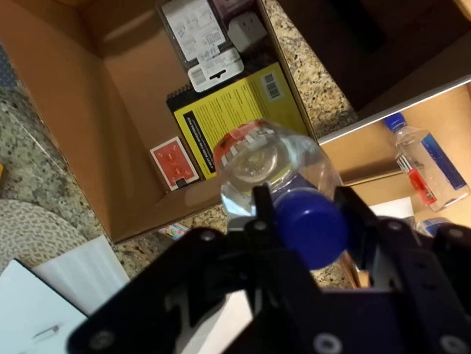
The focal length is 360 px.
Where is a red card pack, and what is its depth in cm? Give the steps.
Location: (172, 160)
Edge pixels: (161, 171), (188, 157)
Size in pixels = √((188 - 161)² + (171 - 157)²) = 30 px
Real size ≈ 6.3 cm
Distance = focal length · real size / size in pixels = 360 · 6.3 / 30 = 75.6 cm
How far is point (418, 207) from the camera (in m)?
0.67
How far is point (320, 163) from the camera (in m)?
0.20
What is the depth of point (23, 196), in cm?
66.0
